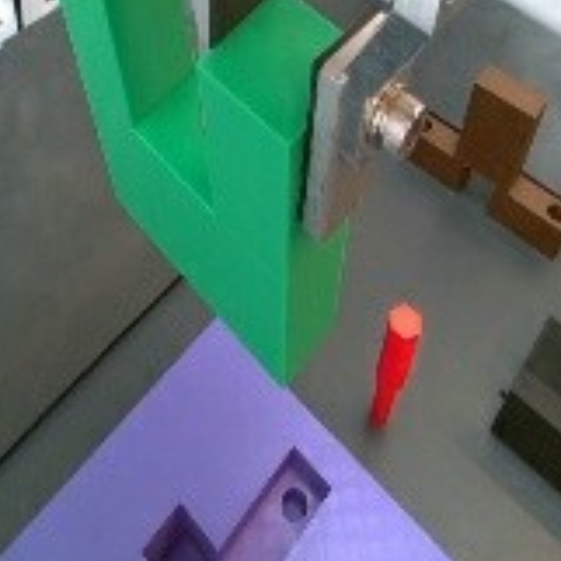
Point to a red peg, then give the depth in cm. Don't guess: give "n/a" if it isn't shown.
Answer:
<395, 367>, 39.6 centimetres
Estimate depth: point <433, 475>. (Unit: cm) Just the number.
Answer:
43.7
